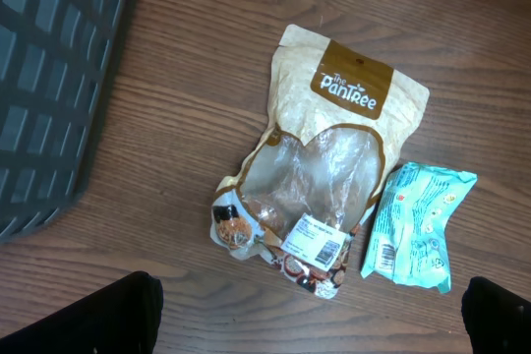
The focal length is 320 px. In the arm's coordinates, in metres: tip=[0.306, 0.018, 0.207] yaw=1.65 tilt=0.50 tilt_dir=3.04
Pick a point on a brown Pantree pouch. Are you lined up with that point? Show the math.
Brown Pantree pouch: pixel (292, 206)
Where the gripper would land: (288, 224)
Error right in the picture ~ 0.004 m
Error up in the picture ~ 0.015 m
Picture right, in the arm's axes = (cos(yaw), sin(yaw)) = (cos(1.65), sin(1.65)) = (-0.079, 0.997)
Picture up, in the arm's axes = (-sin(yaw), cos(yaw)) = (-0.997, -0.079)
Move = error right * picture right + error up * picture up = 0.004 * (-0.079, 0.997) + 0.015 * (-0.997, -0.079) = (-0.015, 0.003) m
Goal = tip + move = (0.306, 0.018) + (-0.015, 0.003) = (0.291, 0.021) m
Length of the move = sqrt((-0.015)**2 + 0.003**2) = 0.015 m
Lined up (within 0.02 m)? 0.015 < 0.02, so yes
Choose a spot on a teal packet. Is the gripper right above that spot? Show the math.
Teal packet: pixel (428, 190)
Where the gripper would land: (288, 224)
Error right in the picture ~ 0.125 m
Error up in the picture ~ 0.030 m
Picture right, in the arm's axes = (cos(yaw), sin(yaw)) = (cos(1.65), sin(1.65)) = (-0.079, 0.997)
Picture up, in the arm's axes = (-sin(yaw), cos(yaw)) = (-0.997, -0.079)
Move = error right * picture right + error up * picture up = 0.125 * (-0.079, 0.997) + 0.030 * (-0.997, -0.079) = (-0.040, 0.122) m
Goal = tip + move = (0.306, 0.018) + (-0.040, 0.122) = (0.266, 0.140) m
Length of the move = sqrt((-0.040)**2 + 0.122**2) = 0.128 m
Lined up (within 0.02 m)? 0.128 >= 0.02, so no
